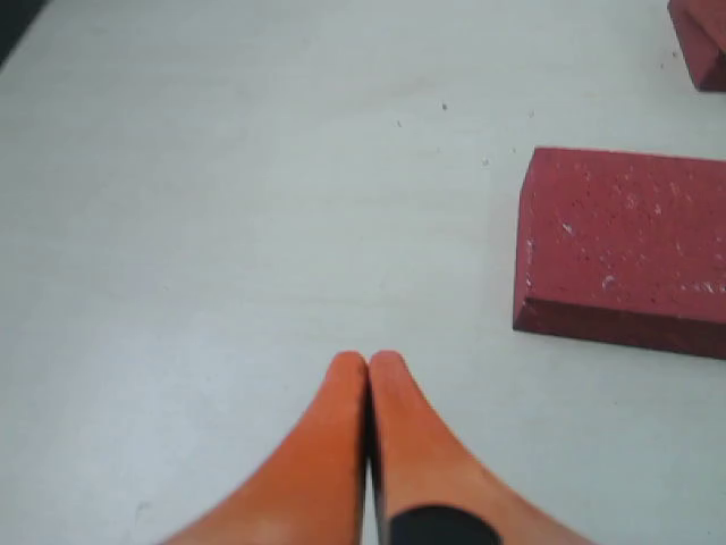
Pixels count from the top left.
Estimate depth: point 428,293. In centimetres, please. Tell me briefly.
In this image, the depth of point 428,293 is roughly 37.4 cm.

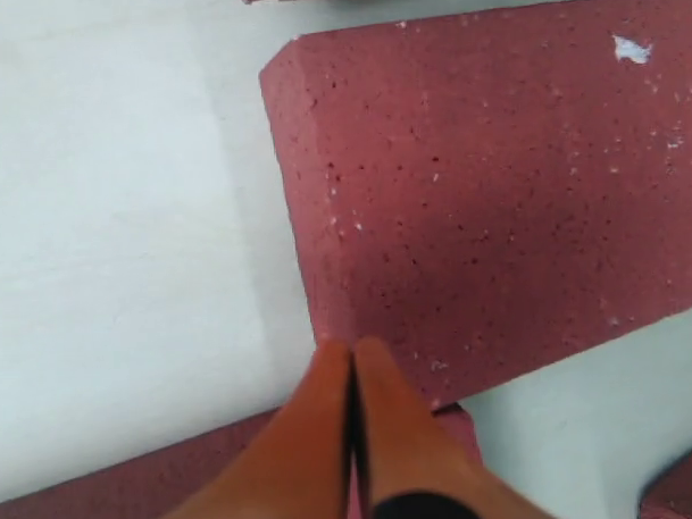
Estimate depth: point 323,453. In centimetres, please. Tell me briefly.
In this image, the depth of point 323,453 is roughly 7.6 cm.

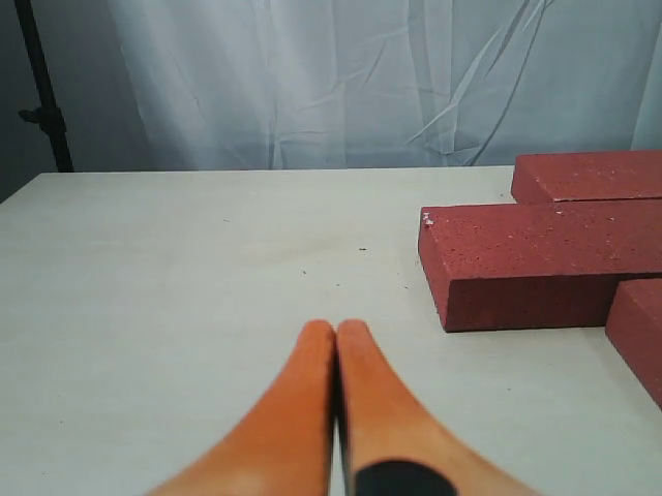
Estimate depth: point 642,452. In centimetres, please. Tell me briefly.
In this image, the depth of point 642,452 is roughly 30.7 cm.

